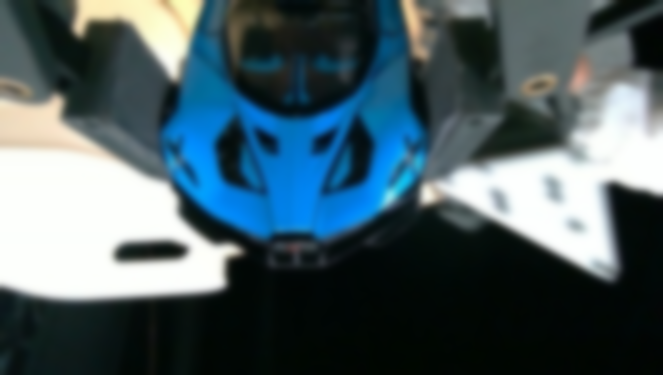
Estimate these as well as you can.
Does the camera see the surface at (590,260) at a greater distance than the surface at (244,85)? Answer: Yes.
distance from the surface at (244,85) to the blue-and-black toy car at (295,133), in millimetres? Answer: 16 mm.
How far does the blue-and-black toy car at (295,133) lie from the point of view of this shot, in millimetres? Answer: 71 mm.
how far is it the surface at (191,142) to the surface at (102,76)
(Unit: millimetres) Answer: 21 mm.
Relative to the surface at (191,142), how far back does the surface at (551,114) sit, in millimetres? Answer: 97 mm.
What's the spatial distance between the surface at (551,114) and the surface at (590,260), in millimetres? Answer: 72 mm.
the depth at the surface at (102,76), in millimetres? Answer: 67 mm.
